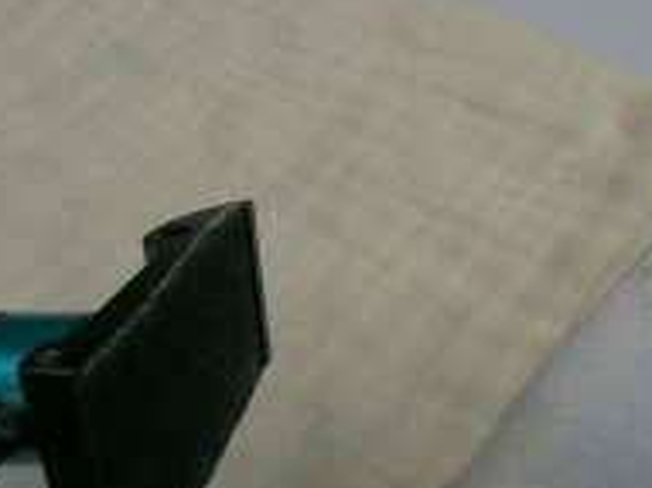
Q1. Depth check: which is nearer the camera, the spot at (128, 349) or the spot at (100, 69)?
A1. the spot at (128, 349)

Q2. Depth-wise, how much farther is the spot at (411, 267) than the spot at (128, 448)?
A2. 3.6 inches

Q3. How far is the spot at (544, 172) from me, looking through this camera?
A3. 6.9 inches

Q4. The spot at (517, 220) is how far from the camera?
A4. 6.6 inches

Q5. Camera distance of the spot at (554, 151)?
A5. 7.0 inches

Q6. Q: distance between the spot at (411, 267) and the spot at (554, 151)?
A6. 1.9 inches

